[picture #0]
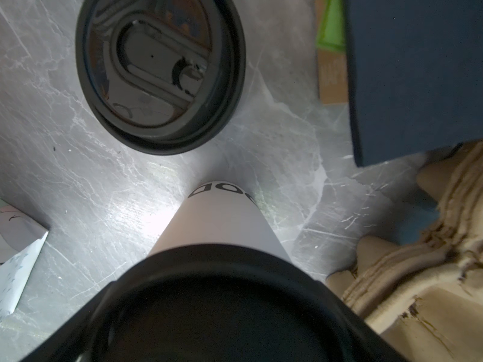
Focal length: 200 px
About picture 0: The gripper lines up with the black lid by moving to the left.
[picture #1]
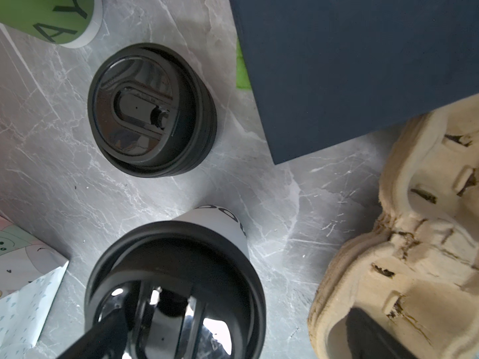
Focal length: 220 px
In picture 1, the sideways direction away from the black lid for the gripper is right.
